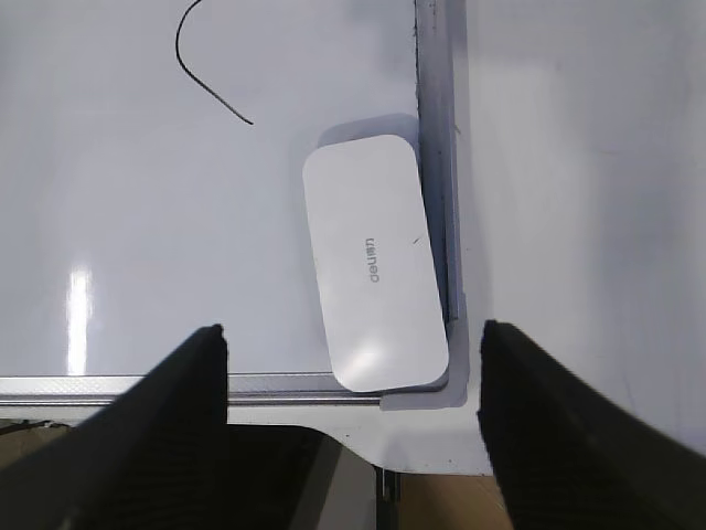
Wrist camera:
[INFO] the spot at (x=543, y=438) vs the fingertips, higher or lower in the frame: lower
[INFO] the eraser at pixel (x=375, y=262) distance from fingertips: 0.163 m
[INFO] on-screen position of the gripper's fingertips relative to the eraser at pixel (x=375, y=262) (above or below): below
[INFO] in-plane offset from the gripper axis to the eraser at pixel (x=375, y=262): right: 0.016 m, down: 0.052 m
